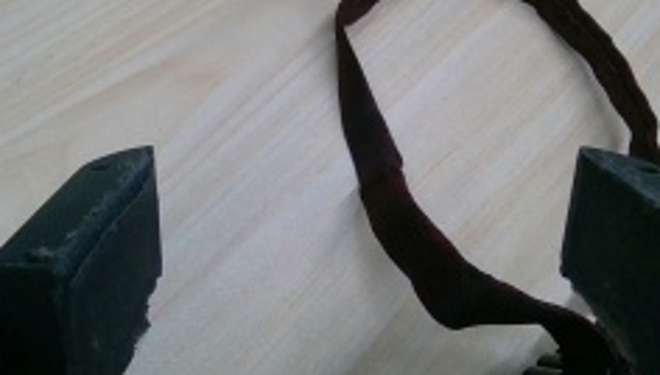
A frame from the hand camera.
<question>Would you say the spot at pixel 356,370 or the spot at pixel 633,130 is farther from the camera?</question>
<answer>spot at pixel 633,130</answer>
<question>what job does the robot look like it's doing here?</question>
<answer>It looks like the gripper is open over a dark strap, possibly about to pick it up.</answer>
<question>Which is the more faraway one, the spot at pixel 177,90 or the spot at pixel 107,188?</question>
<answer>spot at pixel 177,90</answer>
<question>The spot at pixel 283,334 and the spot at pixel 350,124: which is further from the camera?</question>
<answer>spot at pixel 350,124</answer>
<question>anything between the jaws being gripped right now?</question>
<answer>No, the jaws are open and don't appear to be gripping anything.</answer>
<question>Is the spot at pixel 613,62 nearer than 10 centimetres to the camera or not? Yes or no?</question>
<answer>No</answer>
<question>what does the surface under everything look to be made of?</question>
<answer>Light wood or wood-effect laminate</answer>
